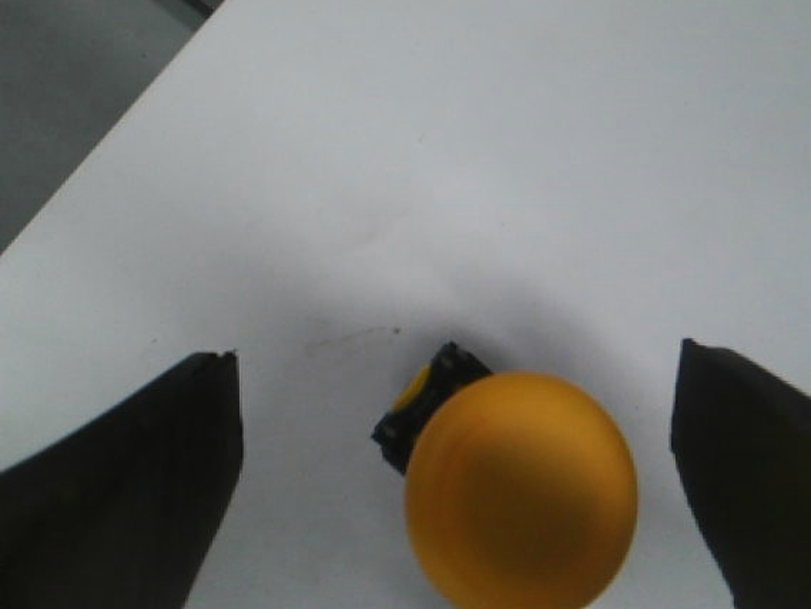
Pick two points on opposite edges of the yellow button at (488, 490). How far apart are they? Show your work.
Actual size ~ 3.7 cm
Endpoints: (406, 490), (636, 490)
Size in pixels = 636 - 406 = 230 px
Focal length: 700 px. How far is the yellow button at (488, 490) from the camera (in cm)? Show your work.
Distance from the camera = focal length * actual size / size in pixels = 700 * 3.7 / 230 = 11.3 cm
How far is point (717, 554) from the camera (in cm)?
11.1
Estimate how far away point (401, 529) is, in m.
0.180
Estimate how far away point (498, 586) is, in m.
0.108
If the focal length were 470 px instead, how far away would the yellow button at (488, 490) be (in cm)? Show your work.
Distance from the camera = focal length * actual size / size in pixels = 470 * 3.7 / 230 = 7.6 cm
